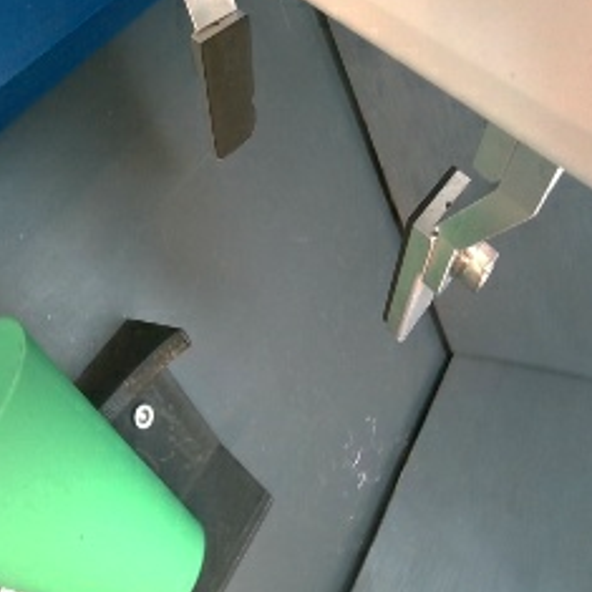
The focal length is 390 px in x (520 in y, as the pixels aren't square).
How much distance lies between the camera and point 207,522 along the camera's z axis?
0.216 m

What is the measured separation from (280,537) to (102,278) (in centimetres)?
17.5

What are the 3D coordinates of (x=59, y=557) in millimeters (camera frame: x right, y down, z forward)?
(-68, 57, 112)

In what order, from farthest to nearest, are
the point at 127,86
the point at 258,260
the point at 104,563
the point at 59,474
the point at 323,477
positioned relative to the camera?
1. the point at 323,477
2. the point at 258,260
3. the point at 127,86
4. the point at 104,563
5. the point at 59,474

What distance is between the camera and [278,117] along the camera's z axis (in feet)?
0.885

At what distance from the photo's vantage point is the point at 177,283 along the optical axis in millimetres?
226

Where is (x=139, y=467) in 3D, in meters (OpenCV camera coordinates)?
(-0.058, 0.048, 0.146)

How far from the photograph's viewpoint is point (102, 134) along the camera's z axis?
0.658ft

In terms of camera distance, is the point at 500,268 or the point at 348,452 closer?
the point at 348,452

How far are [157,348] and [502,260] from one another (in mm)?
309

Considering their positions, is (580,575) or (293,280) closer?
(293,280)

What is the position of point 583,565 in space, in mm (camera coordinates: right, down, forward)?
(233, 164, 322)

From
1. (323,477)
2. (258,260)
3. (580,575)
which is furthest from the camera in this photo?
(580,575)

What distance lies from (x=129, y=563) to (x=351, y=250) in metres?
0.224

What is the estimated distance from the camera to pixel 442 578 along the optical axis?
308 mm

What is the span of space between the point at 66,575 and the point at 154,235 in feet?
0.439

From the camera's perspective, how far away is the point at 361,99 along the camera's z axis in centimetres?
30.6

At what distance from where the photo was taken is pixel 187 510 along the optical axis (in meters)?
0.201

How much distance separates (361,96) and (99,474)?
268 millimetres

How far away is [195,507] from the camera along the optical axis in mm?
220

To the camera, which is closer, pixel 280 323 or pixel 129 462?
pixel 129 462

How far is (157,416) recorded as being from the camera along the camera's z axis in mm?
212

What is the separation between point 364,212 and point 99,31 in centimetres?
21.0
